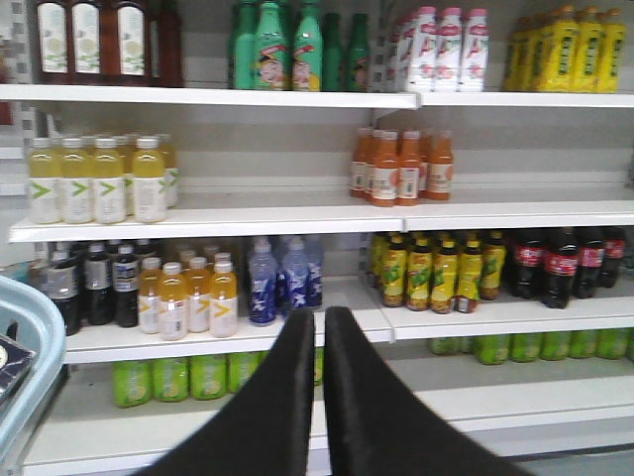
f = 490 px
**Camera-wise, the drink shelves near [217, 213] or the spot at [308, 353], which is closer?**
the spot at [308, 353]

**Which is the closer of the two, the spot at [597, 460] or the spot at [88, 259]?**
The spot at [88, 259] is nearer.

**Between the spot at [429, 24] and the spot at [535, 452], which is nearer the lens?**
the spot at [429, 24]

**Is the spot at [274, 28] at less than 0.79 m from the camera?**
no

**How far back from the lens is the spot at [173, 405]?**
I'd estimate 1.34 m.

